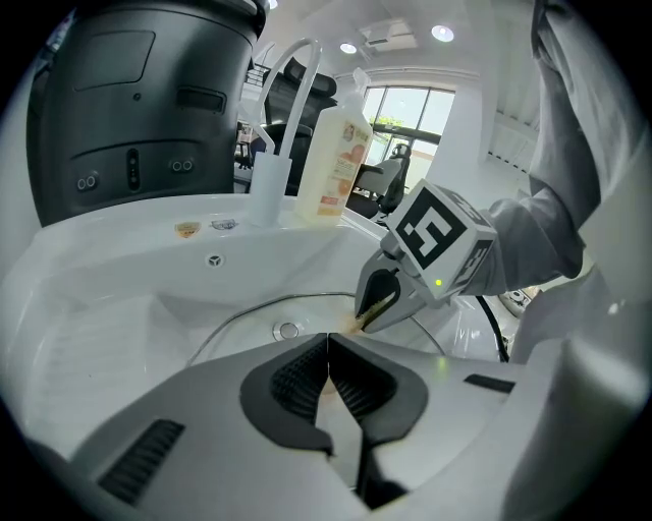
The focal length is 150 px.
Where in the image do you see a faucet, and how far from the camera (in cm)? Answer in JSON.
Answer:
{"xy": [270, 185], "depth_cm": 21.1}

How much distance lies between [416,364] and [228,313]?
284mm

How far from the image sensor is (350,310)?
0.348 meters

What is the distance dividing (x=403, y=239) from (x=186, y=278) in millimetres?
276

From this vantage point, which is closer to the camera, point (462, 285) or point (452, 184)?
point (462, 285)

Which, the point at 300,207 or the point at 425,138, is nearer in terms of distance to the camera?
the point at 300,207

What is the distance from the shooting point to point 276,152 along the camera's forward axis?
1.463 feet

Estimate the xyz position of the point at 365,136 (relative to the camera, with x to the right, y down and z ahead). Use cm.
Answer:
(7.0, -23.4, 24.5)

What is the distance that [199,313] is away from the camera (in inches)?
7.60

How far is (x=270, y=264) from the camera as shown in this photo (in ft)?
0.866

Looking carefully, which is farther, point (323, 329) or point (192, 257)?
point (323, 329)

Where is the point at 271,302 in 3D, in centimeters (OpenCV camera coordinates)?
(-11.7, 9.1, 29.6)

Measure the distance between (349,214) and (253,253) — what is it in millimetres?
276

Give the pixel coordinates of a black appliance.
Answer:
(132, 103)

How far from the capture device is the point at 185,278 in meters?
0.168

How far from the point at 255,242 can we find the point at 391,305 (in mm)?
216

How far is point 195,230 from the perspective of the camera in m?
0.179

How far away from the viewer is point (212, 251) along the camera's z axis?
0.185m

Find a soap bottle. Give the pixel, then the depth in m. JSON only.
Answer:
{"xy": [332, 163], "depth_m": 0.245}

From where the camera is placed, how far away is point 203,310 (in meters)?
0.198
